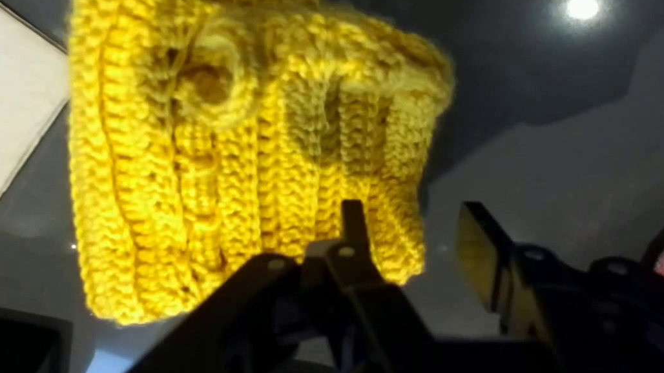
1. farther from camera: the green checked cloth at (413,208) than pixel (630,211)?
no green checked cloth in this image
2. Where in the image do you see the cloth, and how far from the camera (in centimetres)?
(252,164), 16.8 cm
